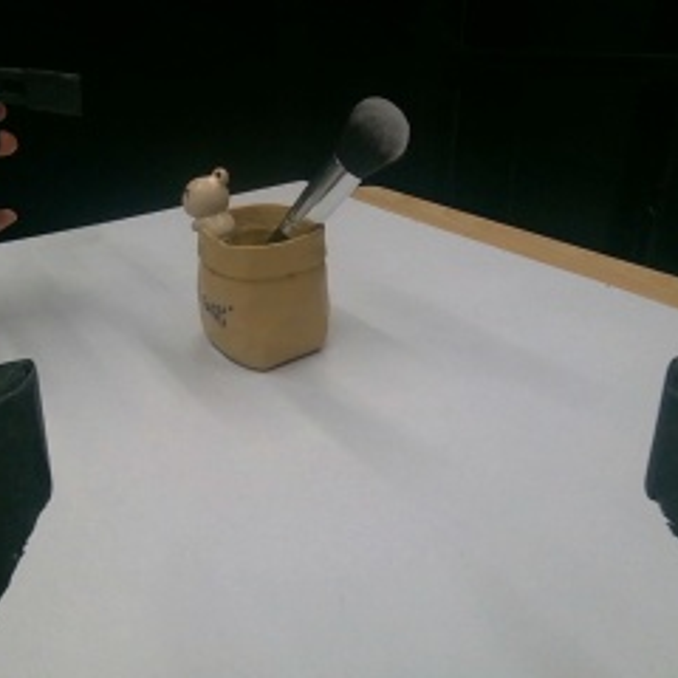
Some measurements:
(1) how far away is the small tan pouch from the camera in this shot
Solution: 33.3 cm
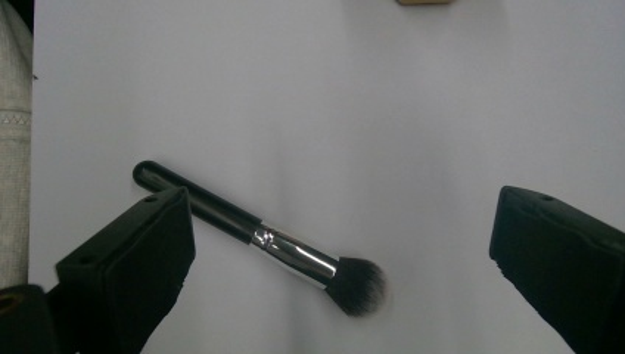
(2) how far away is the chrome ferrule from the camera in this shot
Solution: 18.3 cm
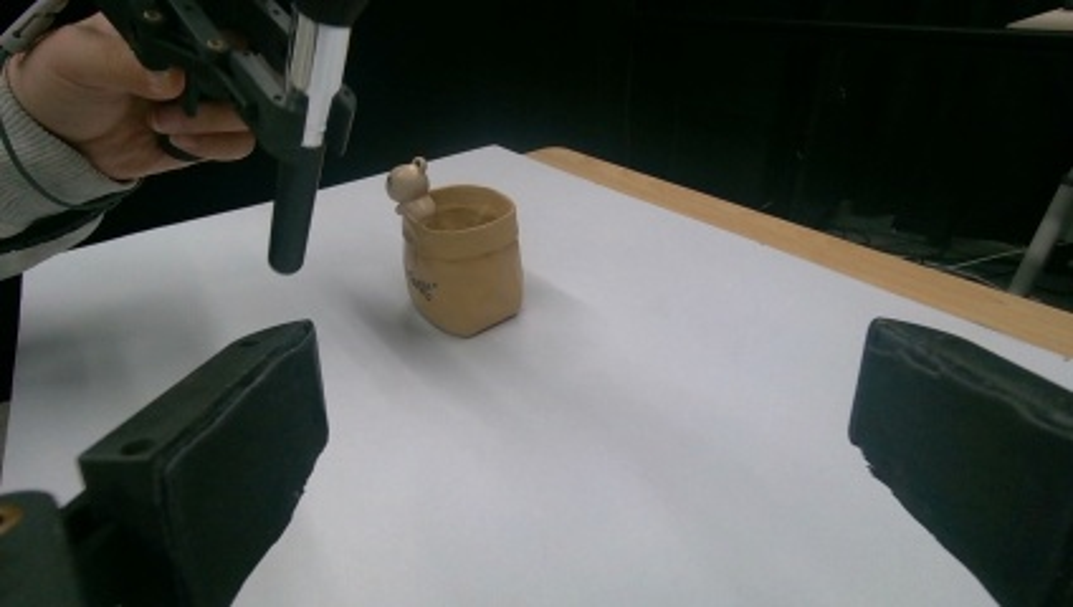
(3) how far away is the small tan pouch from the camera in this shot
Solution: 33.1 cm
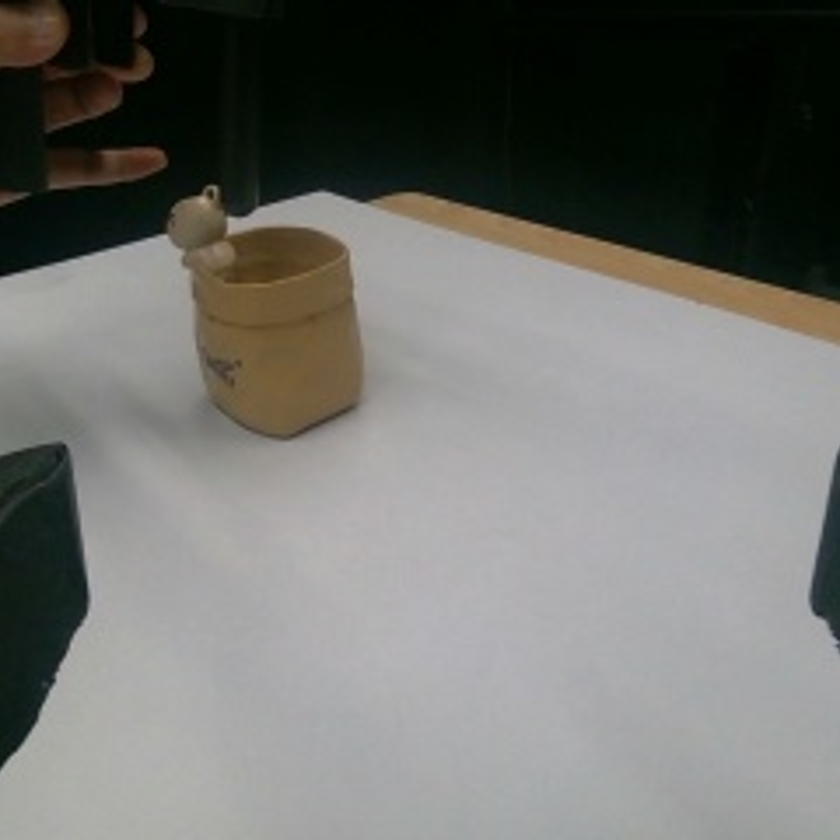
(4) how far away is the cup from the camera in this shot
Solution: 32.2 cm
